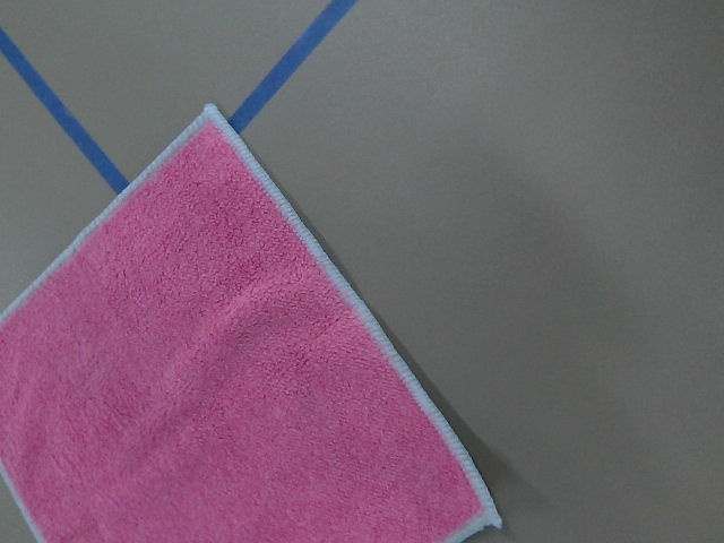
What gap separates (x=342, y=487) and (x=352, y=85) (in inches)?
7.58

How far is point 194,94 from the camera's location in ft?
0.904

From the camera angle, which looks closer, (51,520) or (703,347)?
(703,347)

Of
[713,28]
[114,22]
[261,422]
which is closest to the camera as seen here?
[713,28]

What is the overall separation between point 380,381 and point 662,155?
0.507ft

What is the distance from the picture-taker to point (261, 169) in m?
0.264

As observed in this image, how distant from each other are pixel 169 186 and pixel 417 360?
160 millimetres

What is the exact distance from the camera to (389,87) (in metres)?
0.245

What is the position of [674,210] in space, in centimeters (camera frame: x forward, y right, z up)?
(21.2, 12.7, 2.4)

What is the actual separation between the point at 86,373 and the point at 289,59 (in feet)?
0.681

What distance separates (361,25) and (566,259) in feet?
0.474

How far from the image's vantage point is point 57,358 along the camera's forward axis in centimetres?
30.4

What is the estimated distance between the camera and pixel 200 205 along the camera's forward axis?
0.898 ft

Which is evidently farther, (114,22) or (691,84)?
(114,22)

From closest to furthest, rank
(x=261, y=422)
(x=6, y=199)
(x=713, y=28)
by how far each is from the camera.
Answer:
(x=713, y=28) → (x=261, y=422) → (x=6, y=199)

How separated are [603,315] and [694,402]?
48 mm

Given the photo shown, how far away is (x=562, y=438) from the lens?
22.5 centimetres

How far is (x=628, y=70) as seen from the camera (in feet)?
0.709

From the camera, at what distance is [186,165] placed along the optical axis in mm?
276

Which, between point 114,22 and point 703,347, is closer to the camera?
point 703,347

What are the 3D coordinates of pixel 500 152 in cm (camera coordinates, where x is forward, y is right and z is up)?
(23.1, 6.1, 5.2)

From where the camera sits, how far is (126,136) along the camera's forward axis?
288mm

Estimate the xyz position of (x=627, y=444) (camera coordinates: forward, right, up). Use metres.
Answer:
(0.218, 0.111, -0.073)
